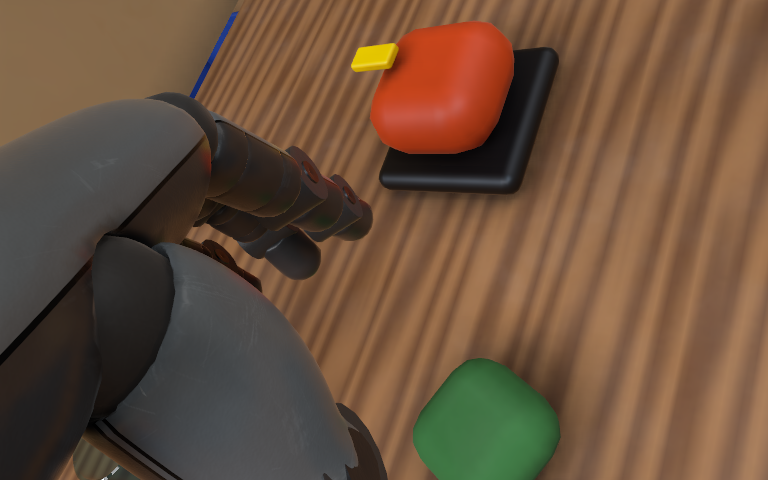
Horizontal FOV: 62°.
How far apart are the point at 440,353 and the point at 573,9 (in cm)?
21.5

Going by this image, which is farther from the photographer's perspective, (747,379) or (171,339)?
(747,379)

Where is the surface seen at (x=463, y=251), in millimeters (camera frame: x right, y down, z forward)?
(42, 6, 340)

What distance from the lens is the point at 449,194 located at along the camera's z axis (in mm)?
363

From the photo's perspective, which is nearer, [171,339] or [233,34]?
[171,339]

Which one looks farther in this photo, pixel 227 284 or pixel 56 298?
pixel 227 284

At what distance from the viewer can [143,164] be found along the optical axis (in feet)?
0.327

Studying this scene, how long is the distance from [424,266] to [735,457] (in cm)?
16.9

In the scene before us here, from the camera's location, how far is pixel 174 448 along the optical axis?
8.5cm

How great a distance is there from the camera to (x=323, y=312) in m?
0.375

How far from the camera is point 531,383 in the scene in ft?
0.943

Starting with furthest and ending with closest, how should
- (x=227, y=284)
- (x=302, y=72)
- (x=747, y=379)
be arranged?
(x=302, y=72), (x=747, y=379), (x=227, y=284)

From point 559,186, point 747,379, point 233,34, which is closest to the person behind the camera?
point 747,379

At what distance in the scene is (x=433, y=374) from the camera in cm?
31.7

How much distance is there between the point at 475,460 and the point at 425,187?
16.0 cm

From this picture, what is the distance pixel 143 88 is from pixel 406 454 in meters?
0.397

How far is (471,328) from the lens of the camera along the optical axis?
1.039ft

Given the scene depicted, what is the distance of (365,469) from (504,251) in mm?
229

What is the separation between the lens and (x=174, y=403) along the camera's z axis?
8.3 cm

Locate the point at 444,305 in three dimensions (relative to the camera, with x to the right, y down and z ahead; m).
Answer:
(0.031, 0.034, 0.331)

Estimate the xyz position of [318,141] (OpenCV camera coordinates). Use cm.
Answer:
(-4.6, -6.9, 45.0)

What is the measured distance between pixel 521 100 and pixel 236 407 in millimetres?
290

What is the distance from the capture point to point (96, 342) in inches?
2.98
